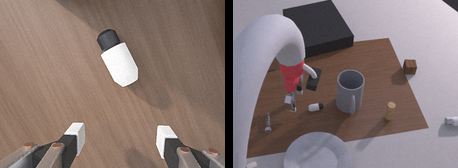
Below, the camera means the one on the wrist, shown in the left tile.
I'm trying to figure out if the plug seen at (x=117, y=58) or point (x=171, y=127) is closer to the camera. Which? the plug seen at (x=117, y=58)
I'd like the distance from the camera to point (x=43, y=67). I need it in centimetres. 13.7 cm
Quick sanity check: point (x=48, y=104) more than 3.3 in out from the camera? yep
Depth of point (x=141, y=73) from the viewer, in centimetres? 13.0 cm
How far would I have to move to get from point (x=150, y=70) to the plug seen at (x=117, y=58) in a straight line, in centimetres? 3.6 cm
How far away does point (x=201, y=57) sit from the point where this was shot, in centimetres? 12.4 cm
